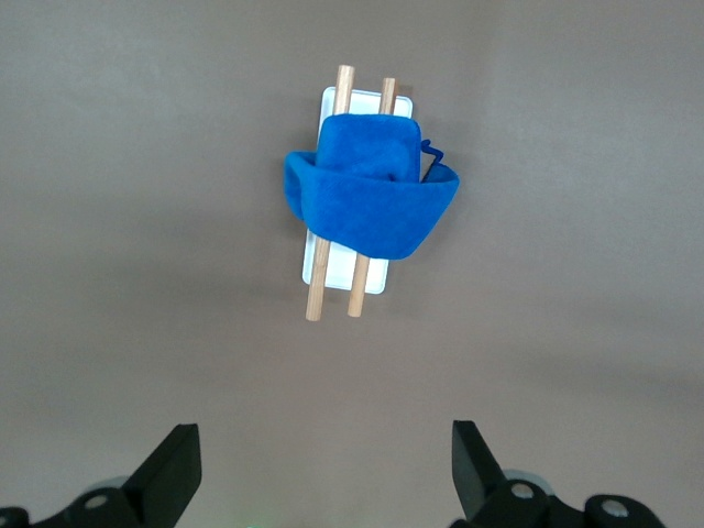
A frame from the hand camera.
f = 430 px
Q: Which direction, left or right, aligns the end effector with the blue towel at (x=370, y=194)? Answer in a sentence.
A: The side of the gripper that the blue towel at (x=370, y=194) is on is the right.
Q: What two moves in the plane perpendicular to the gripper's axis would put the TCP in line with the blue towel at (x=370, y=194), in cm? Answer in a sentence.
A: Aligning the claw with the blue towel at (x=370, y=194) in the end effector's frame takes 2.4cm right and 11.1cm up.
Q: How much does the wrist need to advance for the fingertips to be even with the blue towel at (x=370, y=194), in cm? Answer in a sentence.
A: The along-axis distance from the fingertips to the blue towel at (x=370, y=194) works out to 24.3cm.
